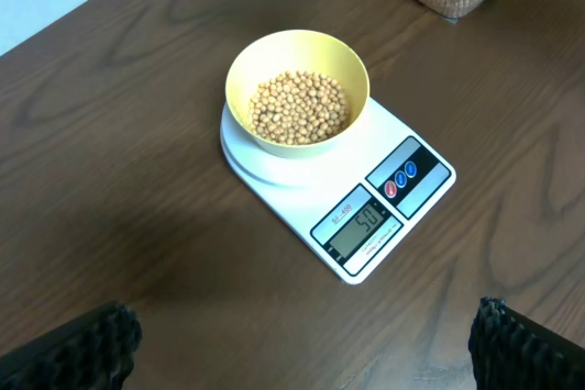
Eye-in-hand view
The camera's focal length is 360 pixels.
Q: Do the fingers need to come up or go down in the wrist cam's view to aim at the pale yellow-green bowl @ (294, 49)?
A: up
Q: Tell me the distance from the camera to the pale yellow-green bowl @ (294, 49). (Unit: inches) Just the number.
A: 12.9
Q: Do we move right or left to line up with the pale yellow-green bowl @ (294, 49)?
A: left
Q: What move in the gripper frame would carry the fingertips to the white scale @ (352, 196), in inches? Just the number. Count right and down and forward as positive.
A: +1.6, +2.7, +8.7
